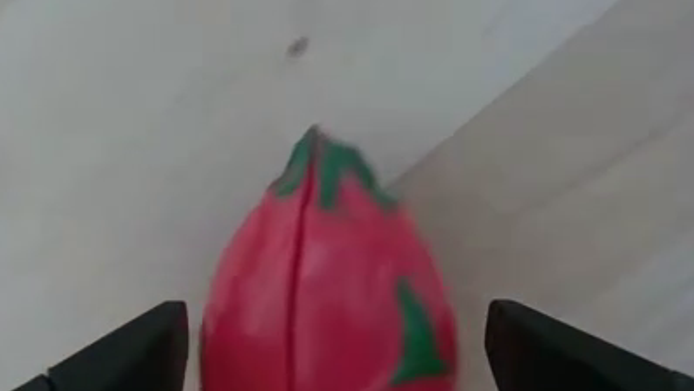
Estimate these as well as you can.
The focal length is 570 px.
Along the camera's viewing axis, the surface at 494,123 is 129 mm out.
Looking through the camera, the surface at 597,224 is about 128 mm away.
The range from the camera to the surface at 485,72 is 129 mm.
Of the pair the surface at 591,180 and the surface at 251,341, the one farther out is the surface at 591,180.
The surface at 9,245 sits 133 mm from the camera.
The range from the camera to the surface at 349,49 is 130 mm.
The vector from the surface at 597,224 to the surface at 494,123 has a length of 31 mm.
